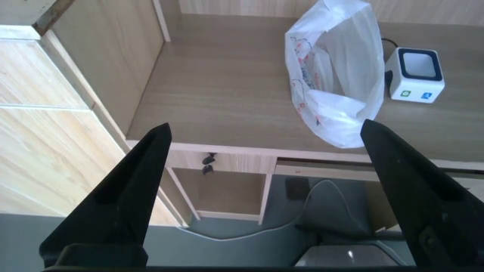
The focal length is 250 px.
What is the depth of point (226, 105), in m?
0.578
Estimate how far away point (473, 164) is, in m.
0.500
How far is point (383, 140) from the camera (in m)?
0.110
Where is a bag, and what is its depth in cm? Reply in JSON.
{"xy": [335, 63], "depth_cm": 61.3}
